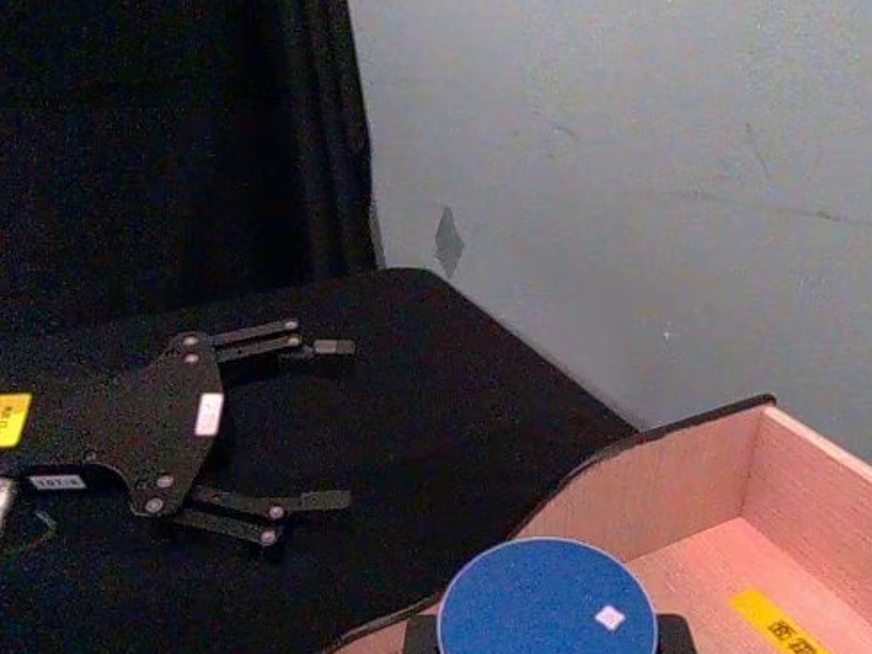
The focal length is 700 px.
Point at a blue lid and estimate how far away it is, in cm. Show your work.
Location: (547, 624)
Opposite edges: (439, 630), (656, 630)
Apparent size = 656 - 439 = 217 px
Physical size ≈ 4.6 cm
Distance from the camera = focal length * physical size / apparent size = 700 * 4.6 / 217 = 14.8 cm
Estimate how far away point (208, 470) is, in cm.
26.7
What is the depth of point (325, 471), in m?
0.465
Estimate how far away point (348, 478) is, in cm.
45.9
